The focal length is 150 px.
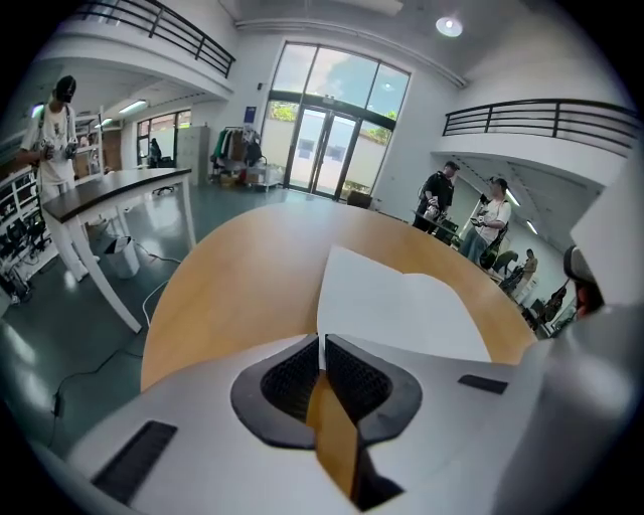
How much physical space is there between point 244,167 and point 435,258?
13.332 ft

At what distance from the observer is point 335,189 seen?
3846mm

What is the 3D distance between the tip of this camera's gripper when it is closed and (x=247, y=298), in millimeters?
114

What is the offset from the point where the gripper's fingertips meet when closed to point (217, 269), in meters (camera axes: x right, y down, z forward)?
(-0.153, -0.042, 0.082)

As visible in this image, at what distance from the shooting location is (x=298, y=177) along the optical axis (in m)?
3.723

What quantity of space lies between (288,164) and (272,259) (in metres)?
4.184

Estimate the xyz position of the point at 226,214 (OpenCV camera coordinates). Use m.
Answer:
(-1.358, -0.679, 1.966)

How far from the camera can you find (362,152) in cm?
324.8

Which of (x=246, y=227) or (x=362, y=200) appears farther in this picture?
(x=362, y=200)

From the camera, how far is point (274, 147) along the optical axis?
10.698 ft

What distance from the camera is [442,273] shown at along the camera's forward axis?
1.134 ft

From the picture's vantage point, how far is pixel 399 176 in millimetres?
3285

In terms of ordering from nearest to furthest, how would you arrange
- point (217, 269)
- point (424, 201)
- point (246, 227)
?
point (217, 269) < point (246, 227) < point (424, 201)

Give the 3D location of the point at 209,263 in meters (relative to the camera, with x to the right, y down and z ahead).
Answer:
(-0.162, 0.003, 0.195)

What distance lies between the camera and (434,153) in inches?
108.98

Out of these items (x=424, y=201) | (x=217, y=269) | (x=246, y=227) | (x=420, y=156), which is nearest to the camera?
(x=217, y=269)

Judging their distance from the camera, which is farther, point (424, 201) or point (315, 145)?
point (315, 145)

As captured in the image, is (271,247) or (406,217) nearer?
(271,247)

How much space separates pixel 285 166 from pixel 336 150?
1.375 m

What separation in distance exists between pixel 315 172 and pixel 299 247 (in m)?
4.052

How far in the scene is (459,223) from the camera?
144.06 inches

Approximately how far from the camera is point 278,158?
3.420m

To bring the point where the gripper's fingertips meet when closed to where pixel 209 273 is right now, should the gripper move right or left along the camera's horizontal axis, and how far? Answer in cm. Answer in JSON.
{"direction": "left", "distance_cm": 15.9}

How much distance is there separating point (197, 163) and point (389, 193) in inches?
193.50

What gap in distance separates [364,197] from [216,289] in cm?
394.9

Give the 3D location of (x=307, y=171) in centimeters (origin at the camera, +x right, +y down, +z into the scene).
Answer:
(-33.1, -234.7, 362.1)
